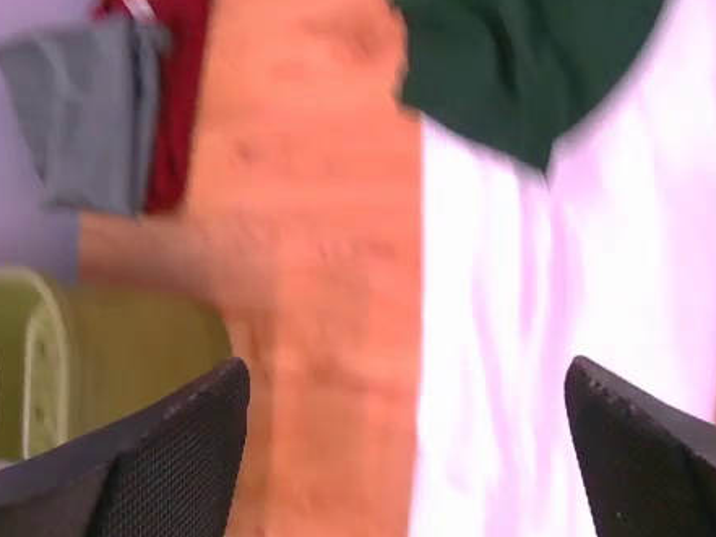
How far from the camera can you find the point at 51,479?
8.1 cm

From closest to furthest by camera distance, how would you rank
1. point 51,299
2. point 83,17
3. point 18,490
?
point 18,490, point 51,299, point 83,17

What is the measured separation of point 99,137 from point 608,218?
0.498 metres

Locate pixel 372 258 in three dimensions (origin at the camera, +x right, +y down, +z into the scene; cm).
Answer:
(1.2, -0.7, 49.8)

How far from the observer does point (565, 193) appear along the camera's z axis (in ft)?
1.283

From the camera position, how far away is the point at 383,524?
47.6 cm

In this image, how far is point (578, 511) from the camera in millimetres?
378

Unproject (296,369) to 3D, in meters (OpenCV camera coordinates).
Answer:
(-0.052, 0.086, 0.543)

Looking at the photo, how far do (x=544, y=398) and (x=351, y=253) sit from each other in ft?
0.645

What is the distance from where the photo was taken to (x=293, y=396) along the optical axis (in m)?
0.544

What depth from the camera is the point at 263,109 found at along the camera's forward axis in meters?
0.588

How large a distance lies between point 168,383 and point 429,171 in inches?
10.96

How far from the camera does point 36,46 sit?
27.60 inches

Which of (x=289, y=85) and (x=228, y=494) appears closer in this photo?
(x=228, y=494)

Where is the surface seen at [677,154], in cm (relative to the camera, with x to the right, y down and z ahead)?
(18.3, -6.5, 34.5)

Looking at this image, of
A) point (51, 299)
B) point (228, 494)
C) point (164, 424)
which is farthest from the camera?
point (51, 299)

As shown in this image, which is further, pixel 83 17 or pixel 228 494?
pixel 83 17

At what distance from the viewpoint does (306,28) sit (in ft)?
1.838

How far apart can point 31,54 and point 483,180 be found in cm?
53.9

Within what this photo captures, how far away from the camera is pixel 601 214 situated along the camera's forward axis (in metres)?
0.375

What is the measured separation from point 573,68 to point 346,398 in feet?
0.971

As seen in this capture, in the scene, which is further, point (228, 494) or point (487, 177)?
point (487, 177)

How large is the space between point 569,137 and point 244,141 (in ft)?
1.055
